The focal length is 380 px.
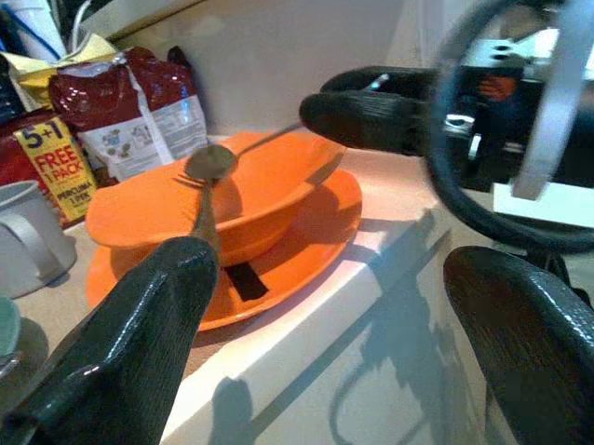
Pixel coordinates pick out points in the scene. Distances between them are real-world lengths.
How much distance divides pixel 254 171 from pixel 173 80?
9.03 inches

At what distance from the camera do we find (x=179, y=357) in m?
0.079

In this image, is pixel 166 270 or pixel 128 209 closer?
pixel 166 270

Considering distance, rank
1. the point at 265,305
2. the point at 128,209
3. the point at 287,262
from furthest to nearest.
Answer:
the point at 128,209, the point at 287,262, the point at 265,305

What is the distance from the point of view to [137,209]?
30.8 centimetres

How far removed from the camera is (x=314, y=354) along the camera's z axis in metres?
0.235

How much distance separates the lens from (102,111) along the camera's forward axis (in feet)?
1.454

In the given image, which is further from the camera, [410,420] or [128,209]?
[410,420]

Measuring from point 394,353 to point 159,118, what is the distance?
39.2 cm

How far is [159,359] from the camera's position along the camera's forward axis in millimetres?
69

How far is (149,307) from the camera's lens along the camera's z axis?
67 mm

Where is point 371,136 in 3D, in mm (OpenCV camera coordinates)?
(32, -37, 162)

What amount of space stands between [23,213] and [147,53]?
0.272 m

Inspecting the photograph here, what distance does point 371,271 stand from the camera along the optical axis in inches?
10.28

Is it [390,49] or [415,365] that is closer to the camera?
[390,49]

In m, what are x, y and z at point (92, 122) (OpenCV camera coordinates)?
(-0.239, -0.117, 0.442)

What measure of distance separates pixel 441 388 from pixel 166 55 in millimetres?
577

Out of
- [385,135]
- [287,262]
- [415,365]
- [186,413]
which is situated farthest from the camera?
[415,365]

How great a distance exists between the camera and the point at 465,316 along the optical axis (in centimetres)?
9.2

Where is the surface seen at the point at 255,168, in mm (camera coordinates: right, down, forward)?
(-38, -49, 351)

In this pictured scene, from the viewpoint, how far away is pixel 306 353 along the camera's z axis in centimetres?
23.0

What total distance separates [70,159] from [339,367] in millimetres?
383

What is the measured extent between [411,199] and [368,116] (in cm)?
17.5
